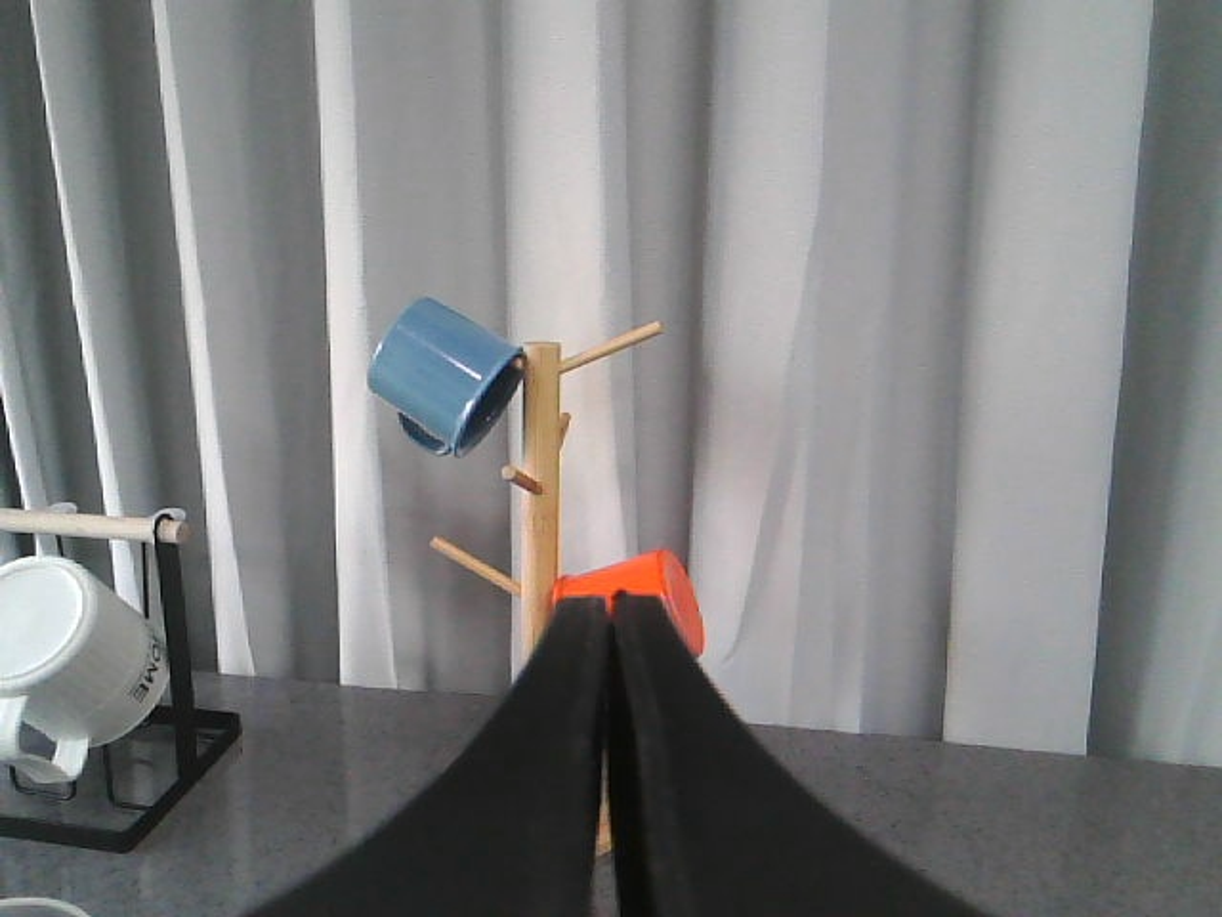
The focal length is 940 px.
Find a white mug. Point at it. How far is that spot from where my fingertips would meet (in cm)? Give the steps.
Where the fingertips would meet: pixel (628, 694), depth ≈ 11.7 cm
White mug: pixel (83, 658), depth ≈ 51.7 cm
Ahead = object depth − fingertip depth = 51.7 − 11.7 = 40.0 cm
Right of the fingertips ≈ -28.7 cm
Down from the fingertips ≈ 8.9 cm
Straight-line distance = √(ahead² + right² + down²) = √(40.0² + (-28.7)² + 8.9²) = 50.0 cm
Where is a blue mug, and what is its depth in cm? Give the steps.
Position in the image: (443, 371)
Edges: (379, 344), (500, 414)
Span in the image = √((500 − 379)² + (414 − 344)²) = 140 px
Real span ≈ 8.2 cm
Depth = focal length × real span ÷ span in the image = 940 × 8.2 ÷ 140 = 55.1 cm
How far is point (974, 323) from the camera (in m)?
0.61
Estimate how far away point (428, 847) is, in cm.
6.5
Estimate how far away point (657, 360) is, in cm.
66.1
